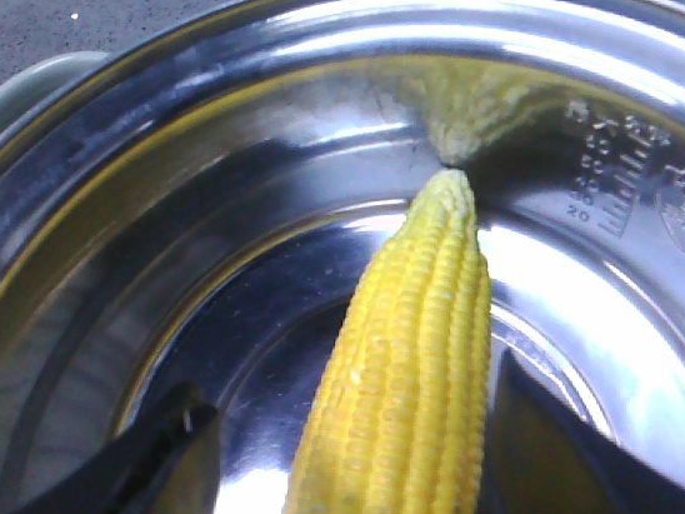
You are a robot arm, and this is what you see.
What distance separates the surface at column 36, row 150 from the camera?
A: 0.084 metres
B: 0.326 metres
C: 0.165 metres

C

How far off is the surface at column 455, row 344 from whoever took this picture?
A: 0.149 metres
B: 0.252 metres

A

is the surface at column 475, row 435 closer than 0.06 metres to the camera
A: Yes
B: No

B

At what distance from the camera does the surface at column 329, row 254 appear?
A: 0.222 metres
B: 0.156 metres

A

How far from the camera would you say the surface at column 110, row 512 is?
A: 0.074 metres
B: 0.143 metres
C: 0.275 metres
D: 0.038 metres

A

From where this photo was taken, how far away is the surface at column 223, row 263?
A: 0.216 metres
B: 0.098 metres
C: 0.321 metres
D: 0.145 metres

A

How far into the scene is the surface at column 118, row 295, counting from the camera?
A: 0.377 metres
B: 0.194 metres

B

